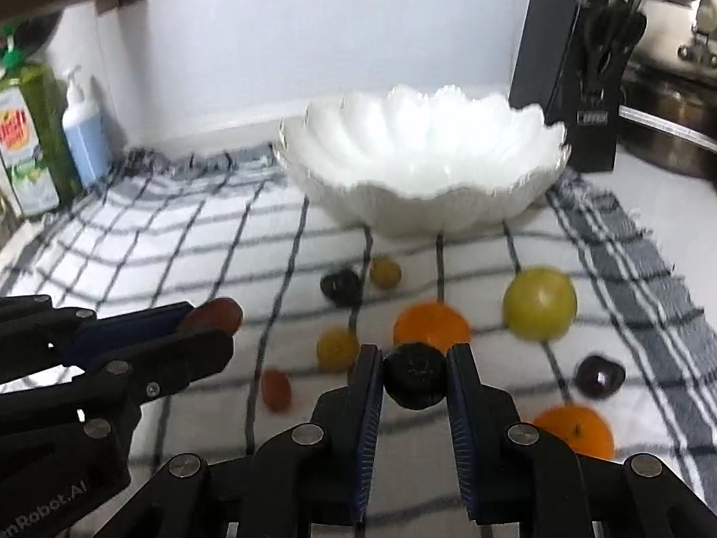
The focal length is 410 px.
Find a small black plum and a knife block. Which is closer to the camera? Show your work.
Small black plum: pixel (415, 375), depth ≈ 11.6 cm
Knife block: pixel (568, 79), depth ≈ 39.4 cm
Comparison: 11.6 < 39.4
Answer: small black plum
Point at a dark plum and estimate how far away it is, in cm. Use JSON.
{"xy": [599, 375], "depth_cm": 20.6}
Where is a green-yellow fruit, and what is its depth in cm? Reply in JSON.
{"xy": [540, 305], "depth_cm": 23.5}
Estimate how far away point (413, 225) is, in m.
0.320
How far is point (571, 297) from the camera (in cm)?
23.6
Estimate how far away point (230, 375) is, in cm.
23.2
